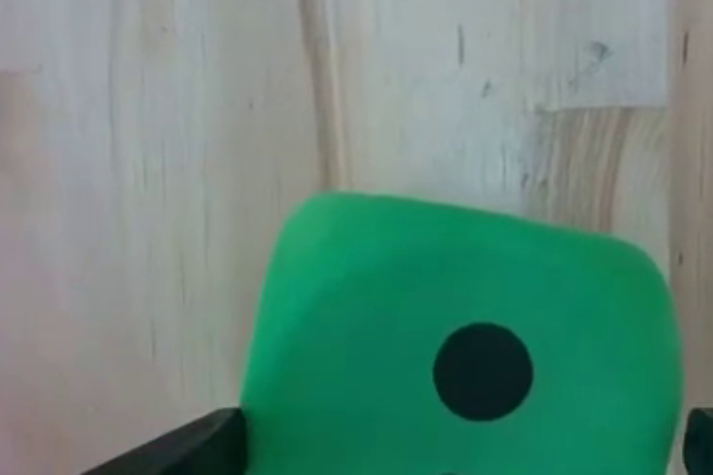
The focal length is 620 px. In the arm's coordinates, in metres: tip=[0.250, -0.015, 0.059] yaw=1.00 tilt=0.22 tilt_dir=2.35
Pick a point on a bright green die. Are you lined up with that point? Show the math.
Bright green die: at (456, 424)
Spot straight below the gripper: (470, 431)
Error right in the picture ≈ -0.003 m
Error up in the picture ≈ 0.003 m
Picture right, in the arm's axes = (cos(yaw), sin(yaw)) = (cos(1.00), sin(1.00)) = (0.540, 0.841)
Picture up, in the arm's axes = (-sin(yaw), cos(yaw)) = (-0.841, 0.540)
Move = error right * picture right + error up * picture up = -0.003 * (0.540, 0.841) + 0.003 * (-0.841, 0.540) = (-0.004, -0.001) m
Target = tip + move = (0.250, -0.015) + (-0.004, -0.001) = (0.246, -0.016) m
Distance to move = sqrt((-0.004)^2 + (-0.001)^2) = 0.004 m
Lined up (within 0.02 m)? 0.004 < 0.02, so yes
